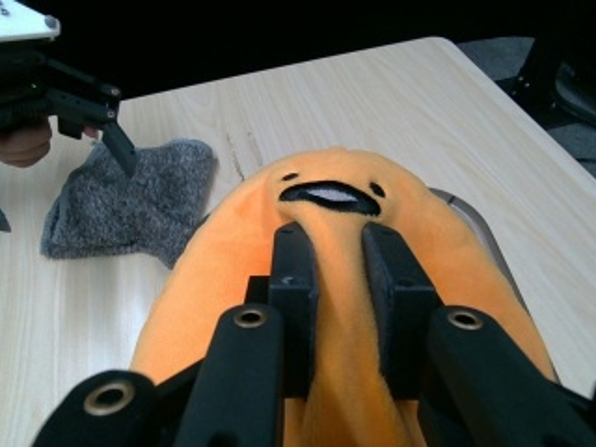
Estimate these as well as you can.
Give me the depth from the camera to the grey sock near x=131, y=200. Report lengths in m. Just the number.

0.350

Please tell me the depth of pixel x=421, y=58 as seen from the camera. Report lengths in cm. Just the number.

54.7

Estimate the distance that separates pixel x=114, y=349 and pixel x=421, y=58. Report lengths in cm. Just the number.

50.4

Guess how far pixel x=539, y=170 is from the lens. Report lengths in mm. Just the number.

418

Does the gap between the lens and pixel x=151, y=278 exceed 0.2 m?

yep

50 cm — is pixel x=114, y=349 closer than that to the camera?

yep

